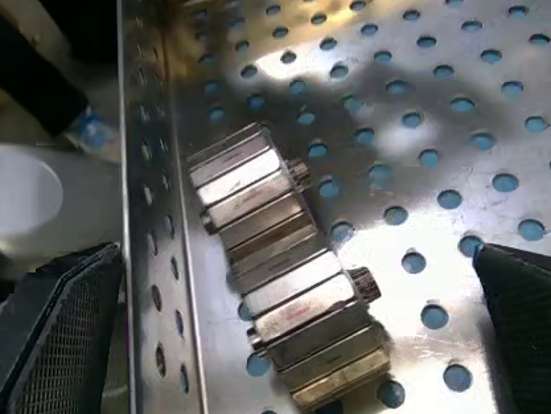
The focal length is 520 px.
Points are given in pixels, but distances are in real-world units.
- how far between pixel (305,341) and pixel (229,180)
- 41 mm
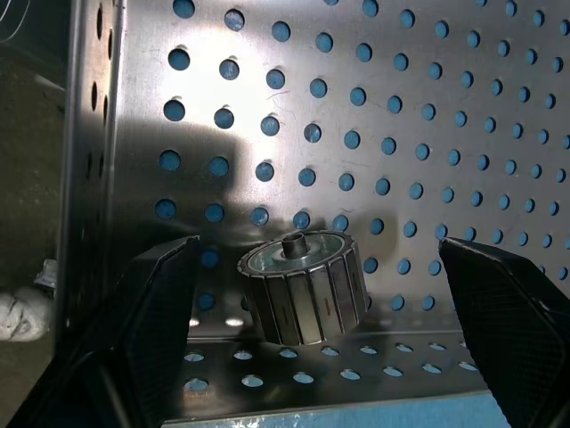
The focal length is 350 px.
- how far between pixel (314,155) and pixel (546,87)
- 113 mm
